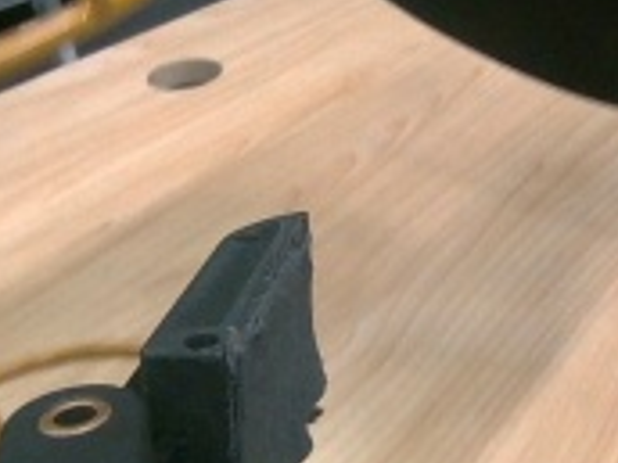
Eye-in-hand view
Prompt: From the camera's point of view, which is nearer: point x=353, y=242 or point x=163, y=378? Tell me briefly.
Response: Should be point x=163, y=378.

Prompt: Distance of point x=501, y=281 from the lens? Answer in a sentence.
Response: I'd say 13.3 inches.

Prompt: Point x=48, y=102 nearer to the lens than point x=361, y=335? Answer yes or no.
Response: no

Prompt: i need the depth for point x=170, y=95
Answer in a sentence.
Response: It's roughly 20.8 inches from the lens.

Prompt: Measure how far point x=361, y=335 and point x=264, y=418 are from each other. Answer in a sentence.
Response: It comes to 9.5 inches.

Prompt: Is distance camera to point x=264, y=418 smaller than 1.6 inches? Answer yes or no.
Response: no

